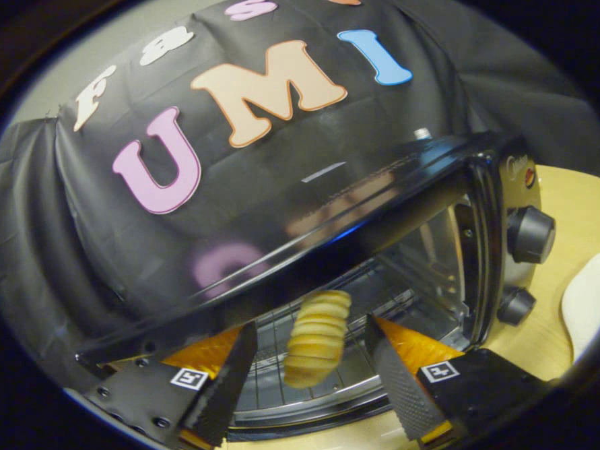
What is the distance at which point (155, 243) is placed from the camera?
563 millimetres

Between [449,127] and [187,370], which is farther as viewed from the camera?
[449,127]

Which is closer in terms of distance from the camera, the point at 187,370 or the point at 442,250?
the point at 187,370

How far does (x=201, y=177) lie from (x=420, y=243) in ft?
1.734

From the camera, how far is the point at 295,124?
495 millimetres

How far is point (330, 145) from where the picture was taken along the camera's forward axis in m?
0.518

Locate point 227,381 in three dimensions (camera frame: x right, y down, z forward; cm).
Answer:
(-3.4, 8.0, 7.1)

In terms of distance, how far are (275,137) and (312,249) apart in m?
0.502

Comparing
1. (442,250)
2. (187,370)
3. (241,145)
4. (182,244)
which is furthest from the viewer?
(182,244)

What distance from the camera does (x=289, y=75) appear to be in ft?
1.473

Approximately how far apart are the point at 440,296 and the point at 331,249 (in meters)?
0.138

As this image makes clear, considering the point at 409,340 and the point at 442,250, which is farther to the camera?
the point at 442,250

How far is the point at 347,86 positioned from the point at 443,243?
0.571 metres

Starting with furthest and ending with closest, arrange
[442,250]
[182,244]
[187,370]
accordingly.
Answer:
[182,244]
[442,250]
[187,370]

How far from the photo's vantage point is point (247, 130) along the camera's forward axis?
0.488m

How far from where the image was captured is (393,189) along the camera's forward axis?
0.277 ft

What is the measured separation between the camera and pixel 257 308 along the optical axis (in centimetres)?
7.4

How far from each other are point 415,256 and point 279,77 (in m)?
0.575

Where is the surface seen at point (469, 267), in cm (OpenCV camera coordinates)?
(9.7, 2.7, 9.7)

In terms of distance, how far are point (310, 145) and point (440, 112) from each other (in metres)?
0.457

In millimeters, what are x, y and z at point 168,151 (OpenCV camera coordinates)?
(-359, -230, 489)

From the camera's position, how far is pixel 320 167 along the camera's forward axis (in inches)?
21.00

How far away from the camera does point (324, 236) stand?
76 millimetres
